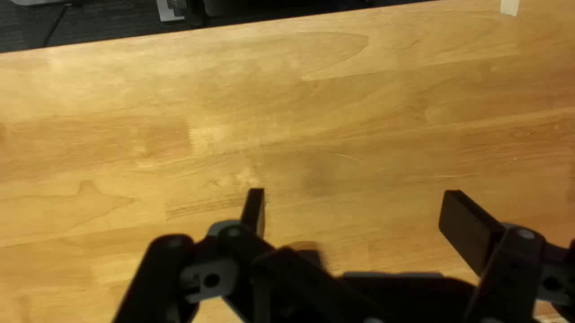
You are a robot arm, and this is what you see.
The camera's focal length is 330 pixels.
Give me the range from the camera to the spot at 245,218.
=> 12.8 cm
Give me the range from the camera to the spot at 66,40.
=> 114.4 cm
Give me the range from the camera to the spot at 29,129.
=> 38.7 cm
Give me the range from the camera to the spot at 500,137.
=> 43.7 cm
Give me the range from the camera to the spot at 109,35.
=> 114.7 cm
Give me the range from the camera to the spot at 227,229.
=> 11.5 cm
